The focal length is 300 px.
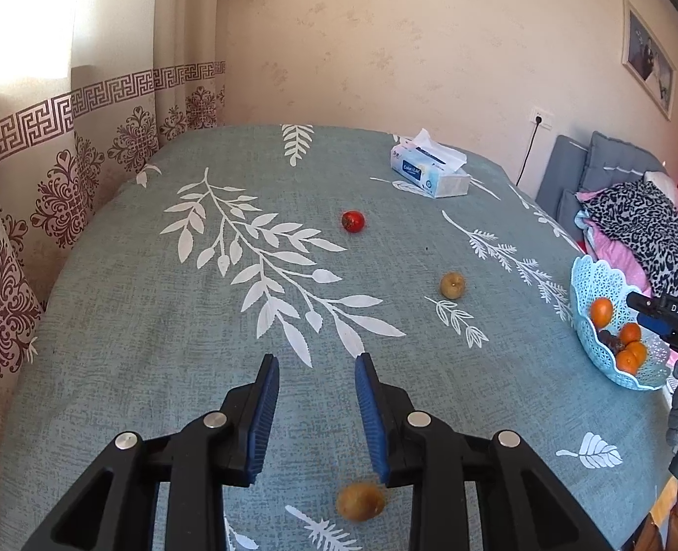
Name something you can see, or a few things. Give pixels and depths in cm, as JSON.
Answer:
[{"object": "red fruit", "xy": [353, 221], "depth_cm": 35.1}, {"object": "brown fruit", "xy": [360, 501], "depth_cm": 12.5}, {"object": "tissue box", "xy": [430, 172], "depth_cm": 45.2}, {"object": "tablecloth", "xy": [172, 305], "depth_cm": 23.4}]

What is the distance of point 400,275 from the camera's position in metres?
0.316

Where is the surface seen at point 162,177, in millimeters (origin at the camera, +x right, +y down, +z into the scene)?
(-270, -156, 393)

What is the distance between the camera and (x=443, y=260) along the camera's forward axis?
1.146 feet

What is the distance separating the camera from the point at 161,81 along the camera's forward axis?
451 mm

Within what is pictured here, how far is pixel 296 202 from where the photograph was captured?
38.8 cm

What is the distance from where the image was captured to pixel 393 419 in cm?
7.7

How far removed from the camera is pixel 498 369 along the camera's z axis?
0.239 meters

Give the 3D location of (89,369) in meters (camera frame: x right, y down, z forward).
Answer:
(-0.183, 0.068, 0.158)

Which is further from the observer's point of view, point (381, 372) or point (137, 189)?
point (137, 189)

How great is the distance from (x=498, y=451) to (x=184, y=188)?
43.8cm

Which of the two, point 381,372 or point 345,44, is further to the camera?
point 345,44

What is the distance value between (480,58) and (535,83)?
363mm

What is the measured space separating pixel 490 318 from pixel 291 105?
3.647 feet

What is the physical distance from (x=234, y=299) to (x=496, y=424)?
0.247 metres

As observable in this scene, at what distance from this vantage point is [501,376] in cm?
23.2

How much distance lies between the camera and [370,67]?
3.274ft

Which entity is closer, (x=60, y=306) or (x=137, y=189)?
(x=60, y=306)
